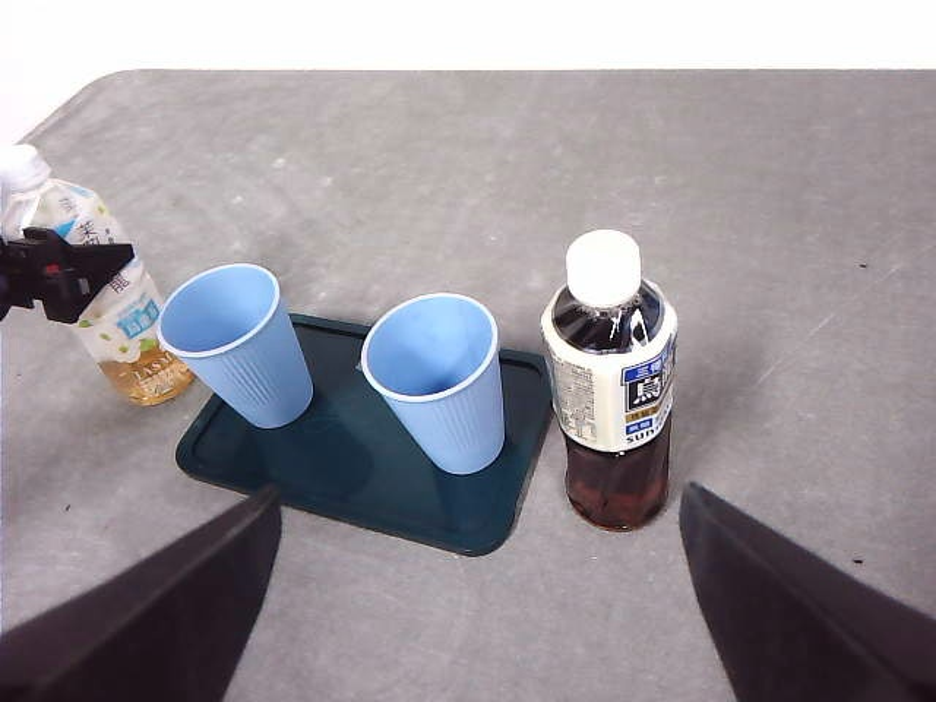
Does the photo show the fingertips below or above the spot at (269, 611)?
The fingertips appear above the spot at (269, 611) in the photo.
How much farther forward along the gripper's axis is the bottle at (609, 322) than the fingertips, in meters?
The bottle at (609, 322) is 0.165 m ahead.
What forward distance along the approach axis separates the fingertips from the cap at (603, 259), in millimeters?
The cap at (603, 259) is 163 mm ahead.
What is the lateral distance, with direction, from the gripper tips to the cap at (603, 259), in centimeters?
Estimate: 5.1 cm right.
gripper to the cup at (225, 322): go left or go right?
Hmm, left.
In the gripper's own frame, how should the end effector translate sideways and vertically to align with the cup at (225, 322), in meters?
Move 0.186 m left and 0.085 m down.
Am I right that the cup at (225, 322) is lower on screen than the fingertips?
No.
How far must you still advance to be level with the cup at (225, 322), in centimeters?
Looks like 35.4 cm.
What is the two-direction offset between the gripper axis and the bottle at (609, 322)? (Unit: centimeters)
Move 5.5 cm right and 2.0 cm down.
